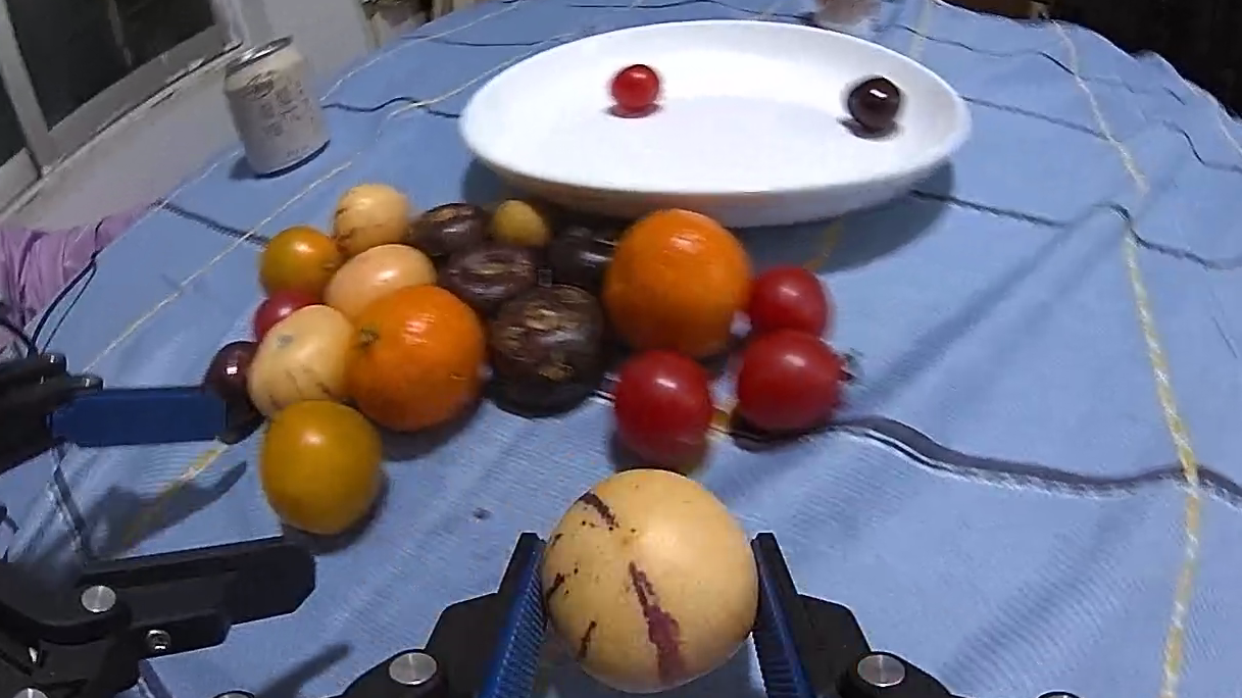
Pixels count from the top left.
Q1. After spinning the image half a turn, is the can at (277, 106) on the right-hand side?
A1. yes

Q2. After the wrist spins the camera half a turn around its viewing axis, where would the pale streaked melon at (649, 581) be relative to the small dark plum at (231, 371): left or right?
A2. left

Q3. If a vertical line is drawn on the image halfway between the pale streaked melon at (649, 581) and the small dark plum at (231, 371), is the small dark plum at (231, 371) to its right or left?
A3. left

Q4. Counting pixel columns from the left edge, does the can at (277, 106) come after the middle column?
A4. no

